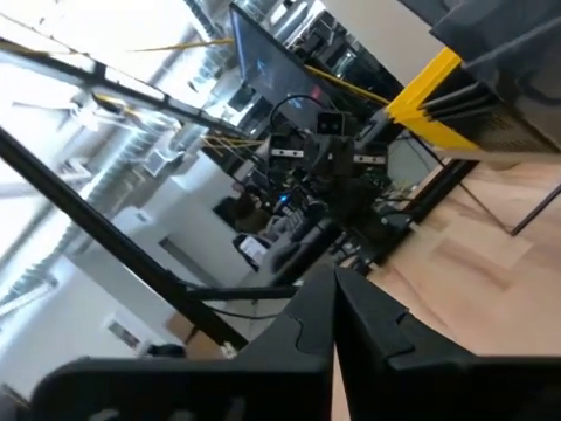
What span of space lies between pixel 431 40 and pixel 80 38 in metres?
3.54

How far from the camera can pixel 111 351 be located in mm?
4977

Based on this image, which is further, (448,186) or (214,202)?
(214,202)

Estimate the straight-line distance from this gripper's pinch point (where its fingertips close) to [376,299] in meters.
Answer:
0.03

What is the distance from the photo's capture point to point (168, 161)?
530.4 centimetres

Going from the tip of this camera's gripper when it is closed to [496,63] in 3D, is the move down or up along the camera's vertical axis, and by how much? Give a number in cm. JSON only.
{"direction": "up", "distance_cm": 7.7}

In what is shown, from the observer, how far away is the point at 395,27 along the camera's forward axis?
55.1cm

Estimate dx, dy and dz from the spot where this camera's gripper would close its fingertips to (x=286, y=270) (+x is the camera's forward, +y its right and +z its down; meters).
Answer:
(1.008, 0.004, 0.158)

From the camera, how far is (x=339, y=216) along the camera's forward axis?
0.73 meters

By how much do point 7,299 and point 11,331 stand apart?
455 millimetres

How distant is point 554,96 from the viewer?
0.14 m

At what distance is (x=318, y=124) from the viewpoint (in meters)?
0.61

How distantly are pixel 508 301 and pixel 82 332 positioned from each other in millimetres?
5578

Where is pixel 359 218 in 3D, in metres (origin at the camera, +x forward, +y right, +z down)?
(0.748, 0.157, 0.015)

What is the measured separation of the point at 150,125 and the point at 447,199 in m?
4.91

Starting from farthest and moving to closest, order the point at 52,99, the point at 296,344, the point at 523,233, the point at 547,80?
the point at 52,99, the point at 523,233, the point at 547,80, the point at 296,344

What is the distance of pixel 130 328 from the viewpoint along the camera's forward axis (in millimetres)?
5063

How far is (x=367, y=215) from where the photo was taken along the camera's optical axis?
2.447 ft

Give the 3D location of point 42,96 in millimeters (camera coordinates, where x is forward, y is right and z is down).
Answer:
(3412, -2075, -995)

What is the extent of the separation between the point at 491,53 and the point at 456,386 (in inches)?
5.77

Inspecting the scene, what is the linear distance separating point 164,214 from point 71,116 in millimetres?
1642

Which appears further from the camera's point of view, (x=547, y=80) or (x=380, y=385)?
(x=547, y=80)

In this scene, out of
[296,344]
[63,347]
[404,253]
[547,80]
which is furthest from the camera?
[63,347]

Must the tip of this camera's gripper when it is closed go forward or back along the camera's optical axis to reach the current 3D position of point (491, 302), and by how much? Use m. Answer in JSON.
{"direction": "forward", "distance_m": 0.285}

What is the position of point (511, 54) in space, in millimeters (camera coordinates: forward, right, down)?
(133, 84, -57)

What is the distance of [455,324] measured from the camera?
16.37 inches
